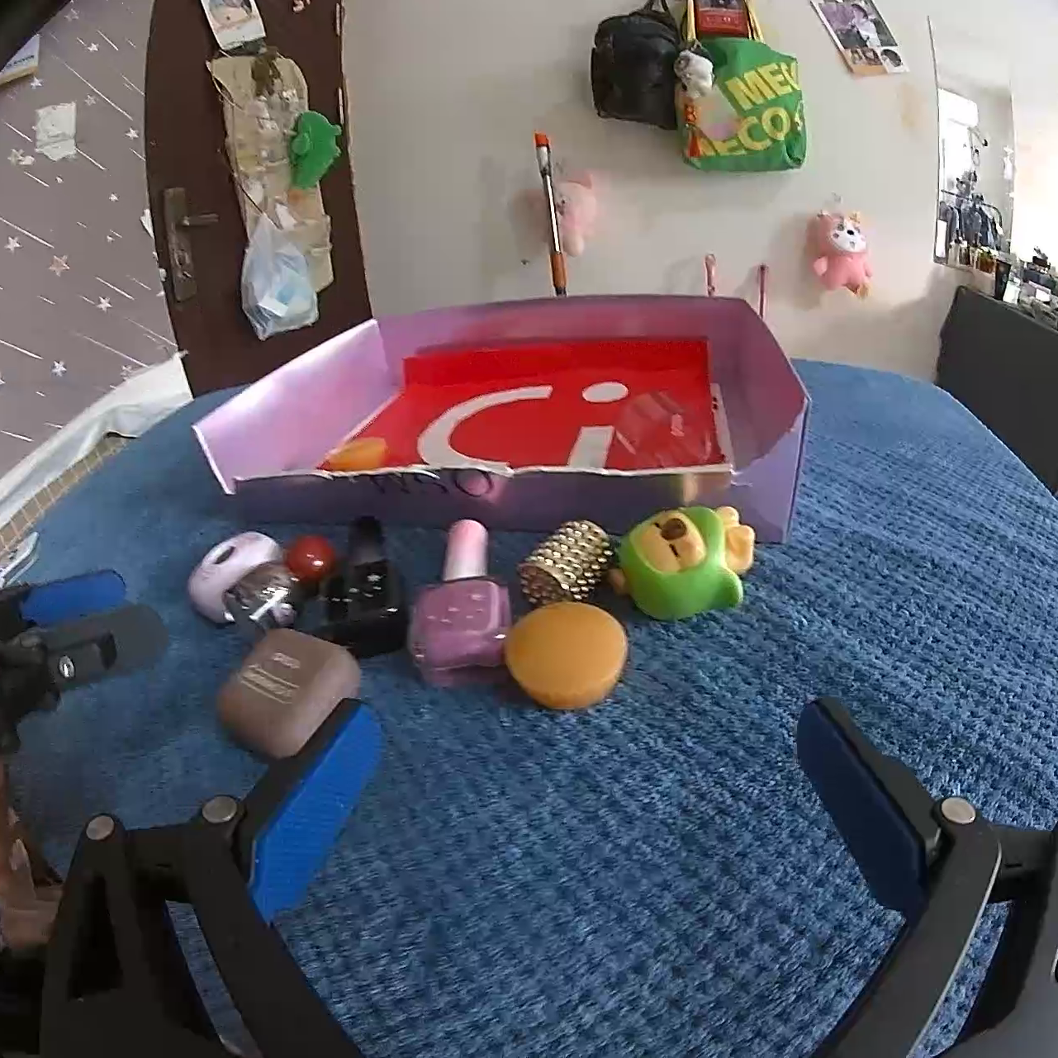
Suppose the robot wants the red ball dead centre in its view. Should it rotate the camera left or right?
[1] right
[2] left
[2] left
If this photo were printed mirror-reversed across a two-page spread, which page would the red ball be on, left or right?
[1] left
[2] right
[2] right
In which direction, leftward or rightward from the camera, would a sideways sweep of the green toy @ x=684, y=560 bring it into contact with the black bottle @ x=362, y=597?
[1] leftward
[2] rightward
[1] leftward
Would pulling the black bottle @ x=362, y=597 toward the gold studded cylinder @ x=569, y=563 mean dragging it to the right in the image?
[1] no
[2] yes
[2] yes
